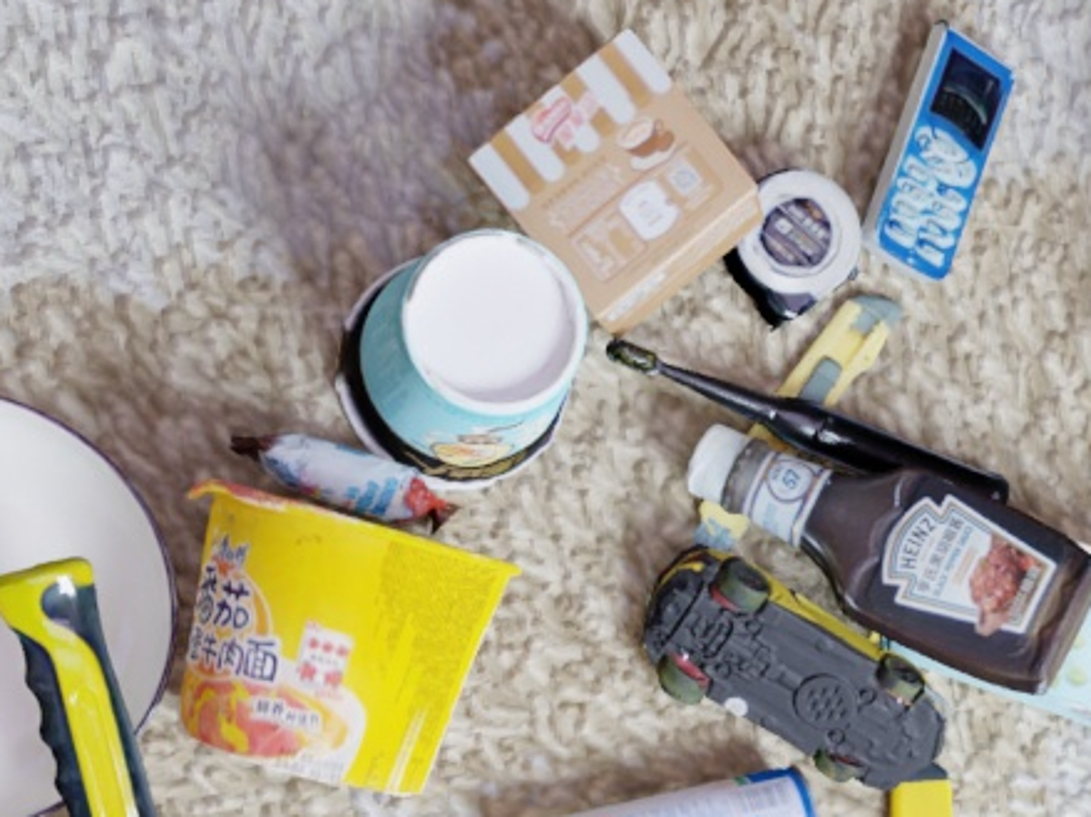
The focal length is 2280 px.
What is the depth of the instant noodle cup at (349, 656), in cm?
98.2
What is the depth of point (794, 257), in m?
1.080
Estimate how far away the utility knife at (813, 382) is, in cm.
110.5
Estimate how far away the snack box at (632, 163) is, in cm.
103.4
